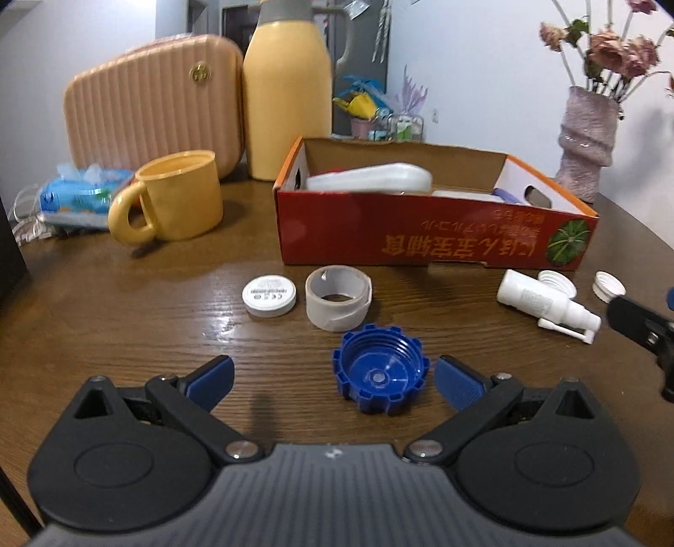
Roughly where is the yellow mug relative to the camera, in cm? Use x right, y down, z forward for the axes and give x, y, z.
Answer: (-16.0, -8.4, 28.4)
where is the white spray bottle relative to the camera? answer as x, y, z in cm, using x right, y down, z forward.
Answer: (16.3, 1.9, 20.6)
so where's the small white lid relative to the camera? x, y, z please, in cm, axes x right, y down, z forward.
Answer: (-4.8, 1.0, 22.7)
